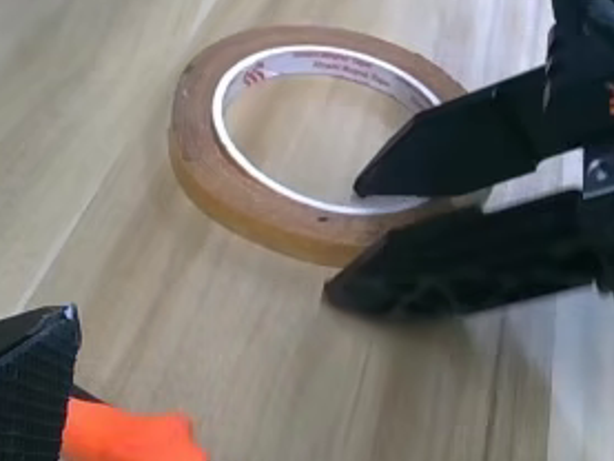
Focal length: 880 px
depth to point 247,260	0.249 m
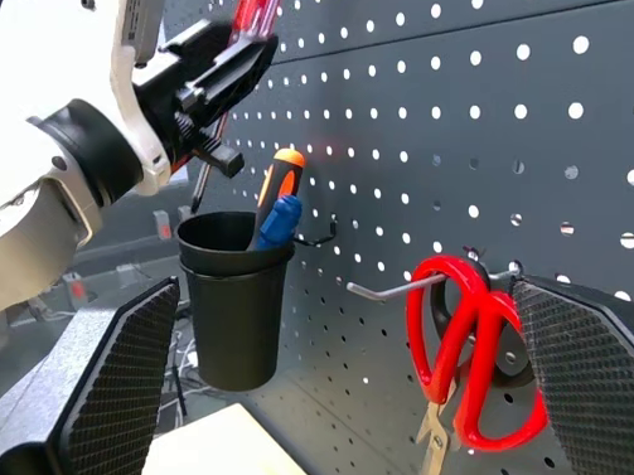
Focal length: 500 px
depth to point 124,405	0.073 m
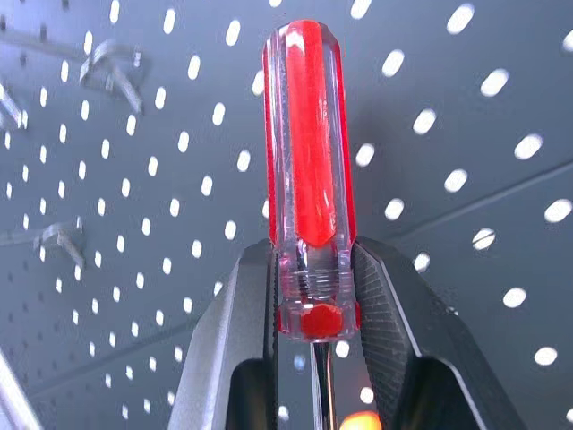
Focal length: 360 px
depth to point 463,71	0.124 m
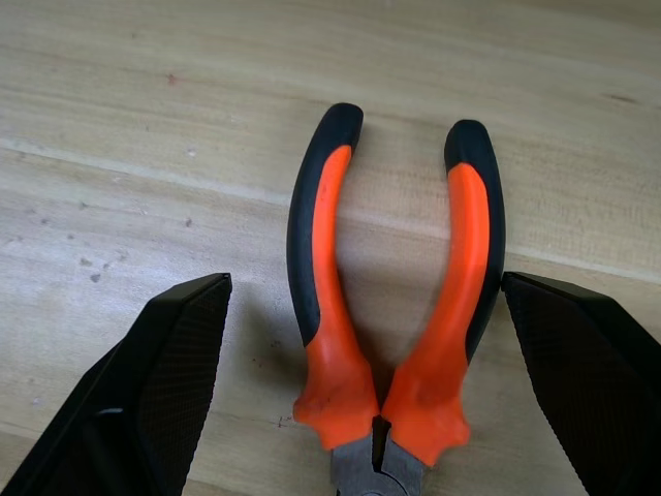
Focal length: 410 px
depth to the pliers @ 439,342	0.103 m
